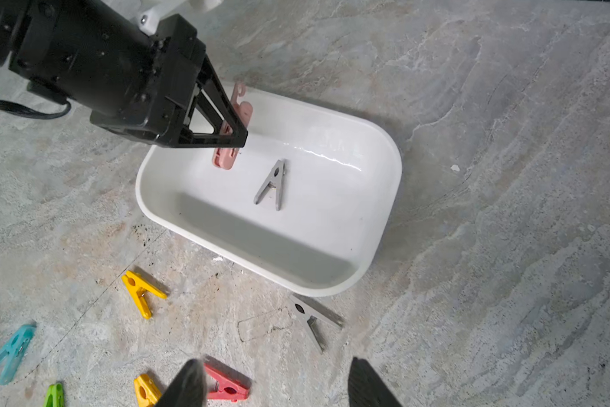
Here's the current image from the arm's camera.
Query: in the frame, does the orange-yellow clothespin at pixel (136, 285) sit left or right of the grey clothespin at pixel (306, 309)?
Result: left
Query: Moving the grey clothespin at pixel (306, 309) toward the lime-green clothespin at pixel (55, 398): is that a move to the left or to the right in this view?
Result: left
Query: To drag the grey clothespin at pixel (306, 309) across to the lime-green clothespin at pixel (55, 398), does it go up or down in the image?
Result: down
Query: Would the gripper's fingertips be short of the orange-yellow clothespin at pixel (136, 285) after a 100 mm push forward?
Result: yes
